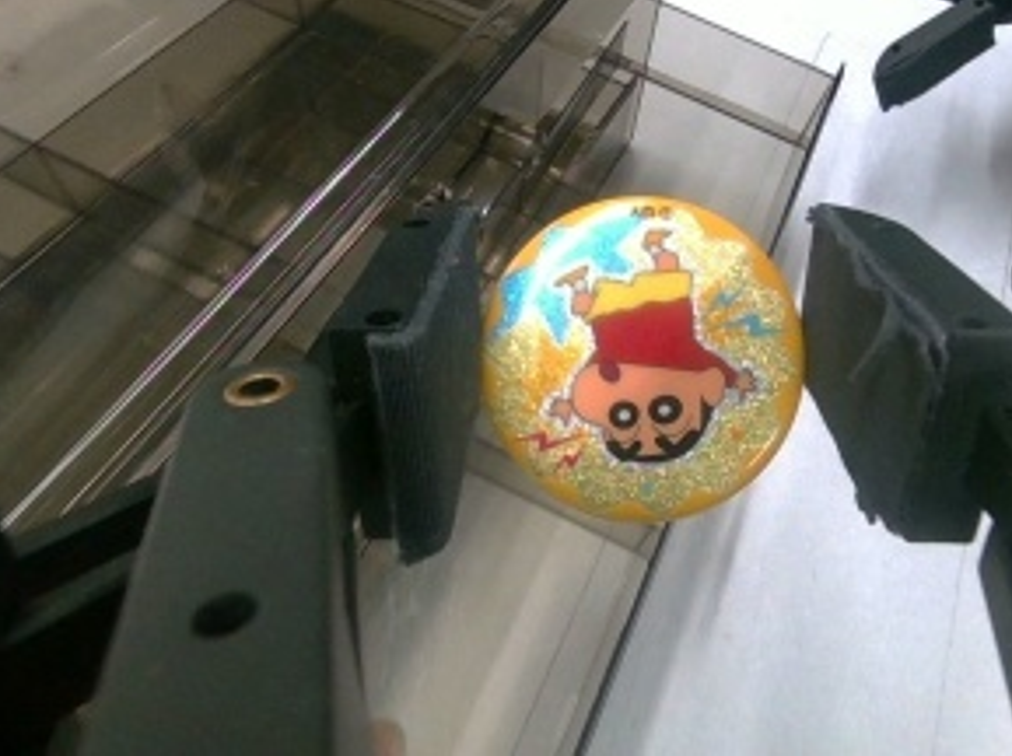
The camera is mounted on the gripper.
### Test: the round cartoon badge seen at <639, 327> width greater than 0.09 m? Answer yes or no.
no

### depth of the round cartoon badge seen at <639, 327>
0.091 m

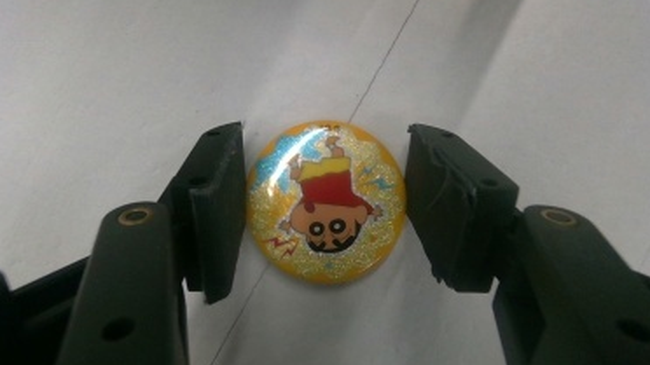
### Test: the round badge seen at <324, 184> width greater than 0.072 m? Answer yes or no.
no

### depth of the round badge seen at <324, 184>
0.093 m

